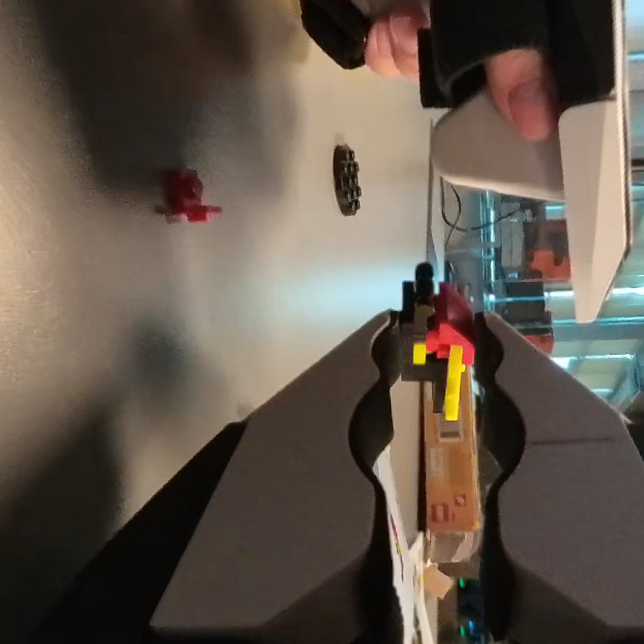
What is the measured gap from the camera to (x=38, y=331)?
9.6 cm

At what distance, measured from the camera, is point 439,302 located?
139mm

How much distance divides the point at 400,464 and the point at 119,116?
321 millimetres

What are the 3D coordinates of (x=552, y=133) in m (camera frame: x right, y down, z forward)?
(0.069, -0.055, 0.154)

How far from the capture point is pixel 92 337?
0.106m

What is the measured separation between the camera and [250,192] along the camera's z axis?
17.1cm

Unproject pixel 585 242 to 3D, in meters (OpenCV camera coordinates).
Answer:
(0.078, -0.024, 0.150)

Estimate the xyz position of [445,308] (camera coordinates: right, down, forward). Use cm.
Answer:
(3.3, -0.3, 13.6)

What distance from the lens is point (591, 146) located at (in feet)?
0.461

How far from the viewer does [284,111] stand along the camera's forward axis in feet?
0.659

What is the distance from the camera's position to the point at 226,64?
160 mm

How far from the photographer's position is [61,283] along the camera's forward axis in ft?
0.331

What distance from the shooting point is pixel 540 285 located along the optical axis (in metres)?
4.548
